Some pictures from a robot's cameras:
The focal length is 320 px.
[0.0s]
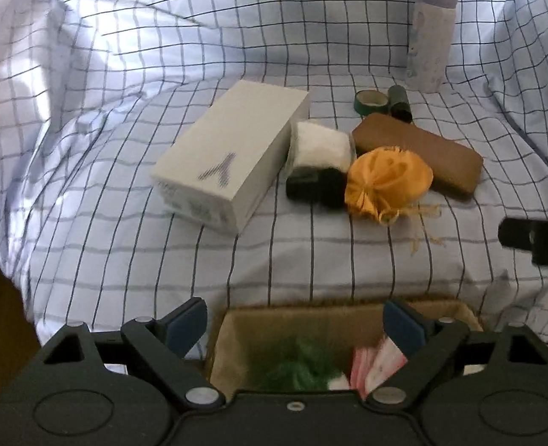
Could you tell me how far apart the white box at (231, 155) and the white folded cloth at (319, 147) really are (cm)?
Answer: 8.6 cm
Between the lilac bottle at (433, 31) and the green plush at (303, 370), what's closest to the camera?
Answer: The green plush
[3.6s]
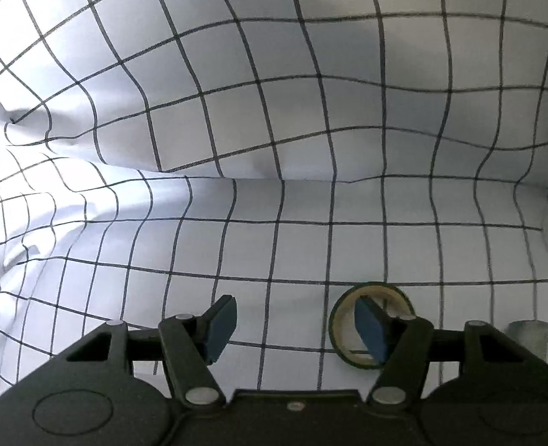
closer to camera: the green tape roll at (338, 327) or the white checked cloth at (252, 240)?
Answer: The green tape roll
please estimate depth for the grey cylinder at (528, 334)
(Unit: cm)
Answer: 13.0 cm
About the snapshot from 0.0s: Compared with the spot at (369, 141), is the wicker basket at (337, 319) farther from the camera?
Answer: Nope
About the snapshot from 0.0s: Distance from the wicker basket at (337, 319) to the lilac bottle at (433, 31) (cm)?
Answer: 40.4 cm
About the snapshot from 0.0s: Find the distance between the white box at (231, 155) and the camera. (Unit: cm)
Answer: 28.1 cm
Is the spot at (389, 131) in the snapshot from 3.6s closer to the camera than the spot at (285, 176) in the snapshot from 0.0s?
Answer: Yep
